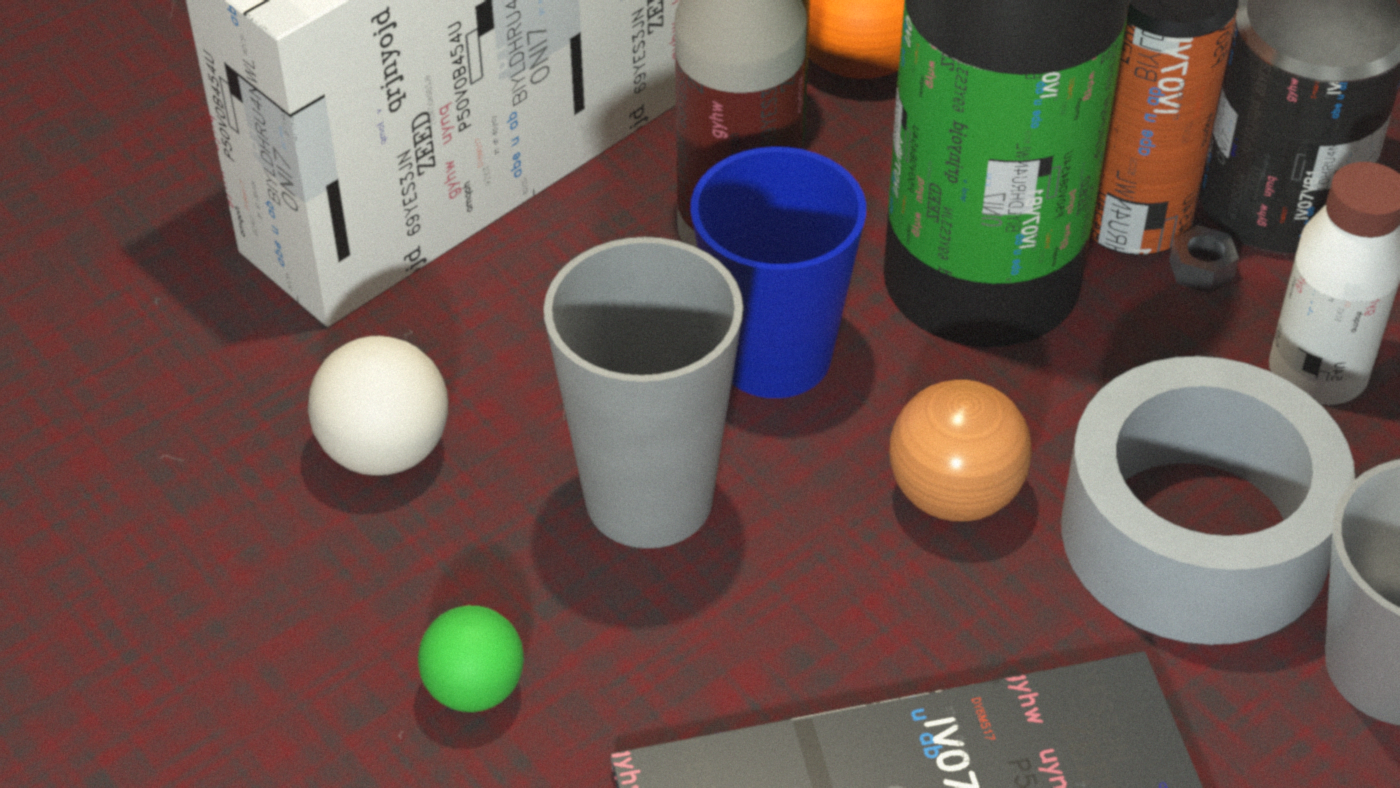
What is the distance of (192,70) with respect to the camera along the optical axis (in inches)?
45.44

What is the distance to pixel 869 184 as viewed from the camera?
1.100 metres

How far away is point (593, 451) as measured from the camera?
3.008 ft

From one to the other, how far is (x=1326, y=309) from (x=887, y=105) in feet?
0.840

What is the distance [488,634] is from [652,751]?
0.245ft

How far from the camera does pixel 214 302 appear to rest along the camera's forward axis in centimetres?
105.2

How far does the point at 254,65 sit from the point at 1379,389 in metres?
0.489

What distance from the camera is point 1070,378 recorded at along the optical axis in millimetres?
1020

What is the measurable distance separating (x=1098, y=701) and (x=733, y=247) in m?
0.250

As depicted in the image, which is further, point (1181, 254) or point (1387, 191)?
point (1181, 254)

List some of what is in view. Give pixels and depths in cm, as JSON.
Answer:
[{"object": "bottle", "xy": [1341, 286], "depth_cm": 95.8}, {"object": "ball", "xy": [470, 658], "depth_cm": 88.1}]

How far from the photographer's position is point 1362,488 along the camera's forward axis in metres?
0.883

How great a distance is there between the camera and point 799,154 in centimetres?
98.4

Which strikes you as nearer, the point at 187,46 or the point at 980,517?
the point at 980,517

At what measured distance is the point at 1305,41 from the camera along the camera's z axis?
99.7 centimetres

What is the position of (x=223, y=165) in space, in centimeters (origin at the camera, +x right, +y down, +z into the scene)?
(-20.6, -9.9, 103.0)

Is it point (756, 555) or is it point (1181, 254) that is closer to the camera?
point (756, 555)

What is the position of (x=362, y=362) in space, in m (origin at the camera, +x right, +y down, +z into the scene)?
(-0.135, -0.013, 0.951)
